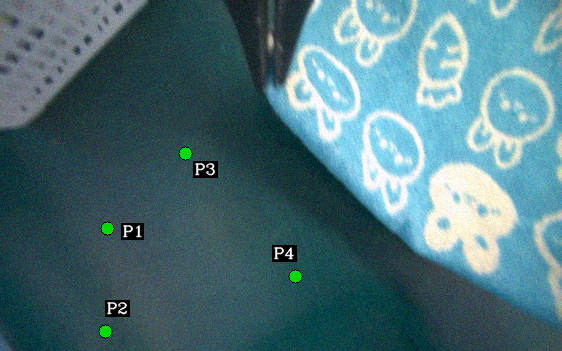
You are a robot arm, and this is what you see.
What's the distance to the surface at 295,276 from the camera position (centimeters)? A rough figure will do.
That's 16 centimetres.
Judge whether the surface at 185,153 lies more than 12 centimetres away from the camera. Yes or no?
yes
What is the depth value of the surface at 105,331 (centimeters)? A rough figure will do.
Looks like 17 centimetres.
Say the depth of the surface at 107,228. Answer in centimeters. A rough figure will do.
Its depth is about 17 centimetres.
